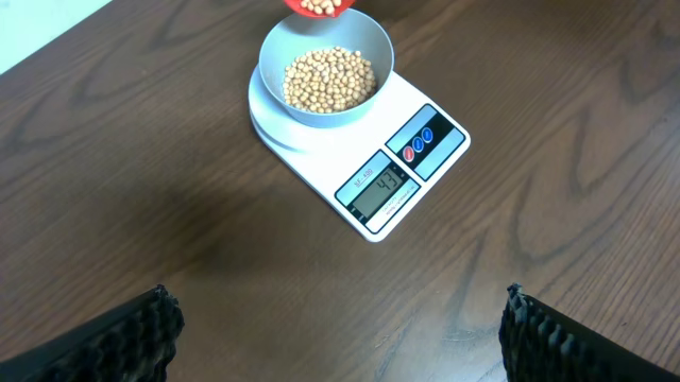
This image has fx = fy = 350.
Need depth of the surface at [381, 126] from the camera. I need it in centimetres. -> 35.0 cm
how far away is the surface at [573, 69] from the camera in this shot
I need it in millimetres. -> 397 mm
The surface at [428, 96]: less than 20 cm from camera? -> No
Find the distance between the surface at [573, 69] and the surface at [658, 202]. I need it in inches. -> 6.7 in
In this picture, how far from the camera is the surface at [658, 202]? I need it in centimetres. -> 34.2 cm
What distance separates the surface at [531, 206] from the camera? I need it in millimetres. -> 343 mm
